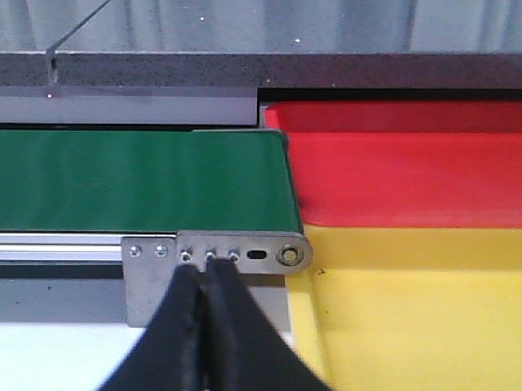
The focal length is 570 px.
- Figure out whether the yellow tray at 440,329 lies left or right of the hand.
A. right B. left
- A.
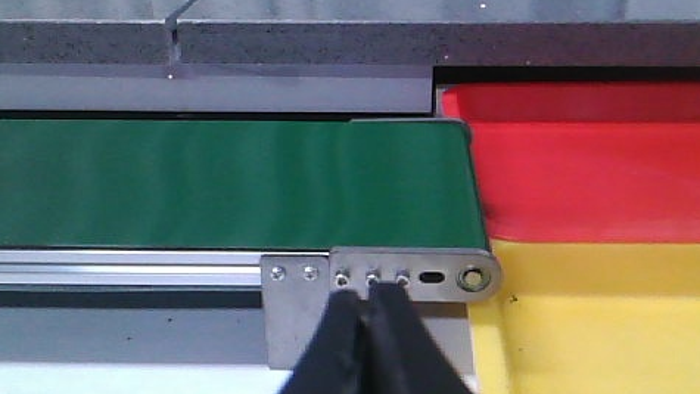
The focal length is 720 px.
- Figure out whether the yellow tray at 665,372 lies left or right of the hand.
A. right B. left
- A.
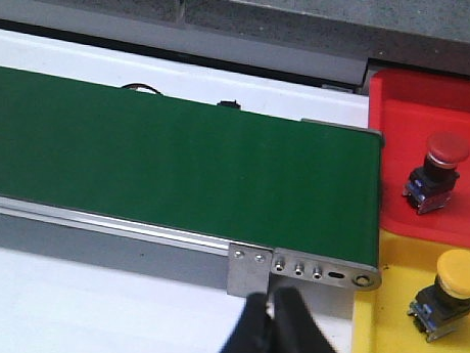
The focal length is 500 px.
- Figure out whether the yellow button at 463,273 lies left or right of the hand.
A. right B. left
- A.
